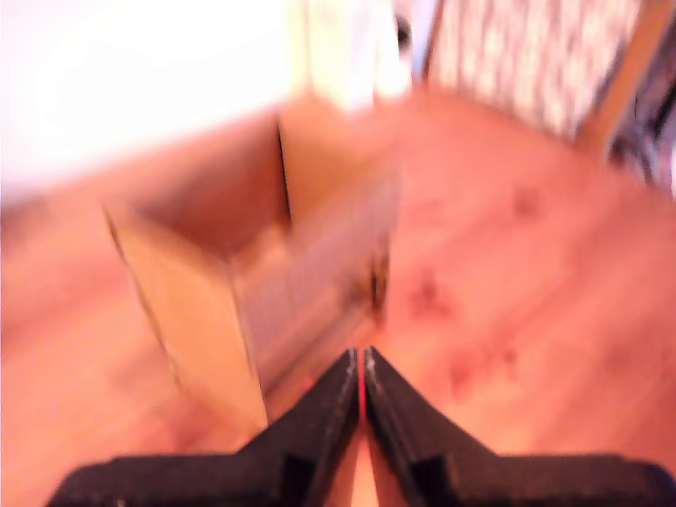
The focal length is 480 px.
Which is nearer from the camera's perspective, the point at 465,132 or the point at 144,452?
the point at 144,452

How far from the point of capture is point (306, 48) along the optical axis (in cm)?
68.6

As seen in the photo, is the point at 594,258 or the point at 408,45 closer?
the point at 594,258

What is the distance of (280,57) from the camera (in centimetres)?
67.0

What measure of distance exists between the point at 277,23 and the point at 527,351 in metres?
0.512

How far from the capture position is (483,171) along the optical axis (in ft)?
1.940

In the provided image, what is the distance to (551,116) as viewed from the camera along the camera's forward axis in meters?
0.670

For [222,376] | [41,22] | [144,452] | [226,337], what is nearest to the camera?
[226,337]

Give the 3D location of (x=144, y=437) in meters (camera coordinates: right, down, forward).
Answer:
(-0.147, 0.135, 0.357)

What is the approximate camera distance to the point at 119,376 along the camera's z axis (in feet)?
1.294

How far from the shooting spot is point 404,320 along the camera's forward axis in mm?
432

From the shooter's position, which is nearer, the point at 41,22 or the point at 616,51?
the point at 41,22

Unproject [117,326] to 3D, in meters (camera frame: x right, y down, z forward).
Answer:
(-0.201, 0.062, 0.430)

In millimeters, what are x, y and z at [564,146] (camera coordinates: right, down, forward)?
(294, -146, 630)

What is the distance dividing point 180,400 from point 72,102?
0.369m

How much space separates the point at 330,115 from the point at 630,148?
2.313ft

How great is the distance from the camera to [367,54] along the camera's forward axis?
65.5cm

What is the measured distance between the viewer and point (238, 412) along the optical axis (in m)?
0.359

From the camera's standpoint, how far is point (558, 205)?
544 mm

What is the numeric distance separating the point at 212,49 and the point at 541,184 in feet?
1.434

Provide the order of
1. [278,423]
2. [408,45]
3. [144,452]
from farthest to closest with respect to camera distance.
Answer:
[408,45], [144,452], [278,423]

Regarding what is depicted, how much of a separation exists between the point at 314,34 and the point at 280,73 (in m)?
0.071

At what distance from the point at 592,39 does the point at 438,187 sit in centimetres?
27.9
